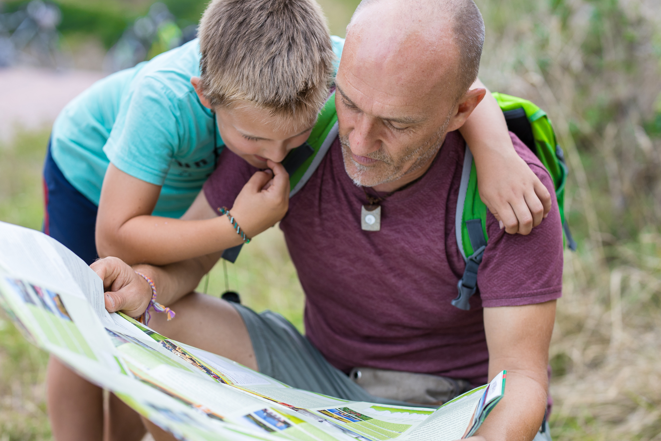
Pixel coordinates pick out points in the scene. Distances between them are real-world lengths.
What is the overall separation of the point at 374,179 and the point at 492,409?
672 mm

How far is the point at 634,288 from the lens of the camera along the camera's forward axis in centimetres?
331

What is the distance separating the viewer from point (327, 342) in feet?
6.80

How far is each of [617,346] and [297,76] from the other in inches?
91.2

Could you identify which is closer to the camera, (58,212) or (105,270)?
(105,270)

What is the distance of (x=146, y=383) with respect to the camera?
1.04 m

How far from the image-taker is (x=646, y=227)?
150 inches

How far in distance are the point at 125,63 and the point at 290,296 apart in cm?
1318

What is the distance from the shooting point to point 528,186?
158 centimetres

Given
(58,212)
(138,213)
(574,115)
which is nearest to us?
(138,213)

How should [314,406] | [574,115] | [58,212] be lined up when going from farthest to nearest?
[574,115] → [58,212] → [314,406]

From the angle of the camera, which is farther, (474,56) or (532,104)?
(532,104)

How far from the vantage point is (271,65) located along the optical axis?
5.43ft

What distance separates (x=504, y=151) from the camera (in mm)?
1644

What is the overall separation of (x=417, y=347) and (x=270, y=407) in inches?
31.6

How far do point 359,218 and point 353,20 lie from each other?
571 mm

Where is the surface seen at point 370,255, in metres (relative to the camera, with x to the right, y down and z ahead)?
(0.12, 0.11, 1.85)

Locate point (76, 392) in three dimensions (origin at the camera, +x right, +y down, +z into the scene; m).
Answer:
(-0.92, 0.62, 2.18)

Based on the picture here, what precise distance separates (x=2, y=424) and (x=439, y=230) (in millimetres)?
2143

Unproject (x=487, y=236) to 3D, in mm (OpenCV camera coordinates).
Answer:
(439, 45, 1702)

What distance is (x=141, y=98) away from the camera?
1.83m

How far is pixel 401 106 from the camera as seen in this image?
1539 mm

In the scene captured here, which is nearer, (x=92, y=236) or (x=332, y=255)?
(x=332, y=255)
